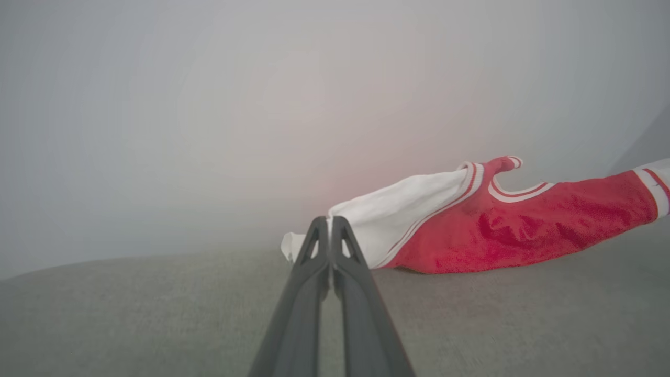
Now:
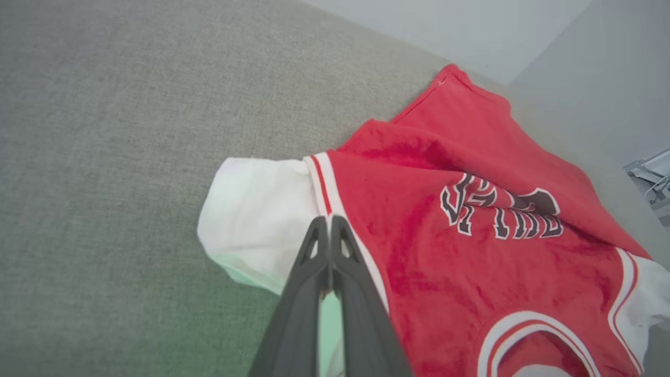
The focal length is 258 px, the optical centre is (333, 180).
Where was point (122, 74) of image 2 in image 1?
out of view
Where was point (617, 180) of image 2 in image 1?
out of view
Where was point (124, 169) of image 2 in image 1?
out of view
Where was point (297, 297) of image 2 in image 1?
on the gripper
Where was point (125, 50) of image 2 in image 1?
out of view
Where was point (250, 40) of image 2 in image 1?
out of view
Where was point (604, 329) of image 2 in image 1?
out of view
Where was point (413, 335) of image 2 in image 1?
out of view
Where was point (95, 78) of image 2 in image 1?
out of view
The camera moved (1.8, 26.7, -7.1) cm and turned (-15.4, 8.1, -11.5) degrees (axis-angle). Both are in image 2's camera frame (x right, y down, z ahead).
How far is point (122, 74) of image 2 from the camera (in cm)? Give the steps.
In image 1: out of view, so can't triangulate
Depth ≈ 15.8 cm
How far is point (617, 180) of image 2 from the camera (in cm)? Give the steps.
In image 1: out of view, so can't triangulate
Depth ≈ 31.8 cm
